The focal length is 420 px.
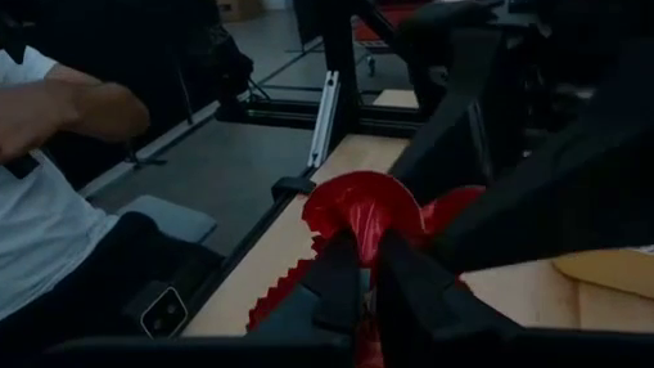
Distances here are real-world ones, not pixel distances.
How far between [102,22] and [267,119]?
1567mm

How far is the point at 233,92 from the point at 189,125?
6.616ft

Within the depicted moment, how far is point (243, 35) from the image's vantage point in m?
4.68

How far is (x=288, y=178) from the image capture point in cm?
59.1

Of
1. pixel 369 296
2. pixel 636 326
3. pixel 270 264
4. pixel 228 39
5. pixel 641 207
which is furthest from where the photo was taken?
pixel 228 39

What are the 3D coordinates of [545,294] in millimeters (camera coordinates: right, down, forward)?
(199, 100, 388)

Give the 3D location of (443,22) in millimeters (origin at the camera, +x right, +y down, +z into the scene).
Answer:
(50, -69, 178)

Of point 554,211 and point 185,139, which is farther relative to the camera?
point 185,139

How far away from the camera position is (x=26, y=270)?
1.860ft

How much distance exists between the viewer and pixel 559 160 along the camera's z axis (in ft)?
0.36

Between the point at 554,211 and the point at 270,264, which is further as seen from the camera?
the point at 270,264

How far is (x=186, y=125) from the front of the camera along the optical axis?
2.63 metres

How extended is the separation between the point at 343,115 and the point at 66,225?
463mm

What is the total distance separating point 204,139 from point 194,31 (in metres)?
1.86

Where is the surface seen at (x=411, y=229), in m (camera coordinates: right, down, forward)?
(0.022, 0.012, 0.109)

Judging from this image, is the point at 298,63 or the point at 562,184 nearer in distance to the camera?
the point at 562,184

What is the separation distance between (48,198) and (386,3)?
7.566 ft

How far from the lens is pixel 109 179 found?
229.5 cm

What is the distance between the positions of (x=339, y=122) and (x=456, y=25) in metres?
0.50

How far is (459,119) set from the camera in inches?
5.65

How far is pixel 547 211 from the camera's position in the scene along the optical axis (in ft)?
0.37

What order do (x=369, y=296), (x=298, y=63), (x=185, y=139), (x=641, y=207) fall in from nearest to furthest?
1. (x=369, y=296)
2. (x=641, y=207)
3. (x=185, y=139)
4. (x=298, y=63)

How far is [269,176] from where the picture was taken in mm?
2089
